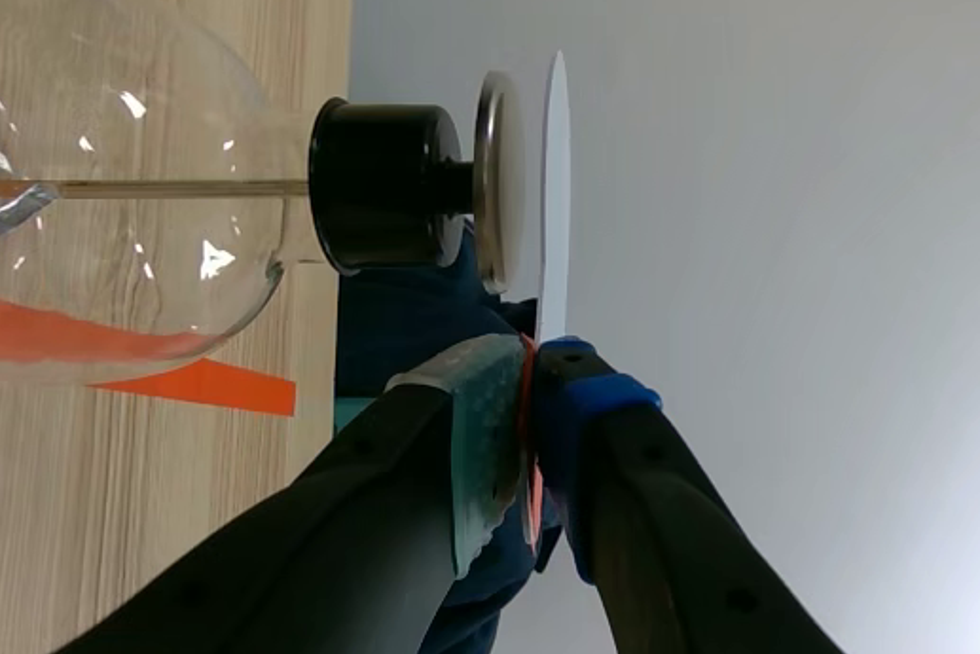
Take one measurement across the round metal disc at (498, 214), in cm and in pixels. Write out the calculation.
Physical size ≈ 4.6 cm
Endpoints: (498, 72), (498, 292)
Size in pixels = 292 − 72 = 220 px
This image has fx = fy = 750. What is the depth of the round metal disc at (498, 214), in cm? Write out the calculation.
Depth = focal length × physical size / size in pixels = 750 × 4.6 / 220 = 15.7 cm
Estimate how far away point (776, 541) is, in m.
1.372
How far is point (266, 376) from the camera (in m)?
0.384
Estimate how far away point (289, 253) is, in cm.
17.6
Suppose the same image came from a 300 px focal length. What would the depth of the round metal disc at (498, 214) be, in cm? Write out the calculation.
Depth = focal length × physical size / size in pixels = 300 × 4.6 / 220 = 6.3 cm
